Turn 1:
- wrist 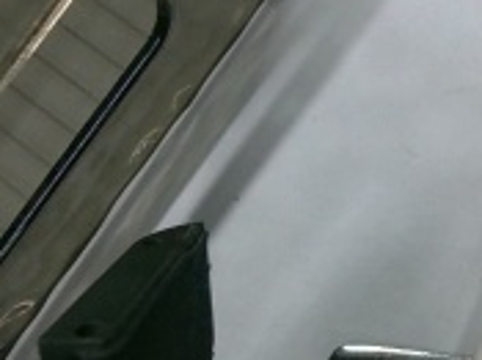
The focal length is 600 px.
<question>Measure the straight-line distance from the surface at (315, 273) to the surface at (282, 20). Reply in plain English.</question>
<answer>It's about 65 millimetres.</answer>
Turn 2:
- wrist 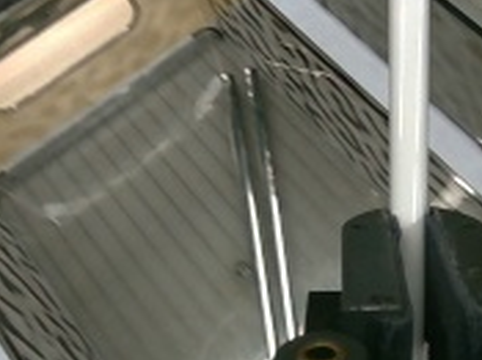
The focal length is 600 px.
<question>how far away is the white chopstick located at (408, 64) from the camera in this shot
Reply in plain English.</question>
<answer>Approximately 85 millimetres.</answer>
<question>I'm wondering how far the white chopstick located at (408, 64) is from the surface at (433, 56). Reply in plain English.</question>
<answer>About 195 millimetres, straight-line.</answer>
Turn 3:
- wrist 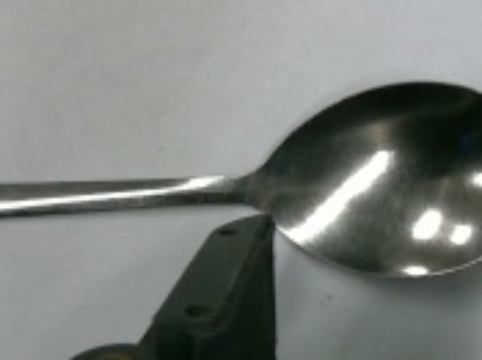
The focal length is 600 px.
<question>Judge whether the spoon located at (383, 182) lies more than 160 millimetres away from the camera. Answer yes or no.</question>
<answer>no</answer>
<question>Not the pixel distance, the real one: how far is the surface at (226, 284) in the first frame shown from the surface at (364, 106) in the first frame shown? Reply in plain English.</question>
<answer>I'd say 56 millimetres.</answer>
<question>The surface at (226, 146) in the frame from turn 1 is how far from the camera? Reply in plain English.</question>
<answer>The camera is 155 millimetres from the surface at (226, 146) in the frame from turn 1.</answer>
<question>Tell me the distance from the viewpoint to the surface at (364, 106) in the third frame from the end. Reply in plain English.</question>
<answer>147 millimetres or so.</answer>
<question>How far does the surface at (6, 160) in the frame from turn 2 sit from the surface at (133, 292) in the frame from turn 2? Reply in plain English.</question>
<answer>About 103 millimetres, straight-line.</answer>
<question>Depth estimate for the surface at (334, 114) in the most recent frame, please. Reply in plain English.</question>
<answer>I'd estimate 118 millimetres.</answer>
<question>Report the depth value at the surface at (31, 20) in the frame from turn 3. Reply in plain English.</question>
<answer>About 133 millimetres.</answer>
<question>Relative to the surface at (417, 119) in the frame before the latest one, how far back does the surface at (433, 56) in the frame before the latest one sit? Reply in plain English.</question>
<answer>180 millimetres farther.</answer>
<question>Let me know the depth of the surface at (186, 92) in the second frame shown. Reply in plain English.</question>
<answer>Its depth is about 332 millimetres.</answer>
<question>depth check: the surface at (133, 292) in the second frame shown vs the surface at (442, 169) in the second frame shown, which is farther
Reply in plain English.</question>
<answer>Probably the surface at (133, 292) in the second frame shown.</answer>
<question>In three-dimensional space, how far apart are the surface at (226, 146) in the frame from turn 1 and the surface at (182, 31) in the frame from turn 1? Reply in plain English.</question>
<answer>Roughly 33 millimetres in a straight line.</answer>
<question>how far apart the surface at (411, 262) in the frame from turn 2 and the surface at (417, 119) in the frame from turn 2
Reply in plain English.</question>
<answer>roughly 22 millimetres</answer>
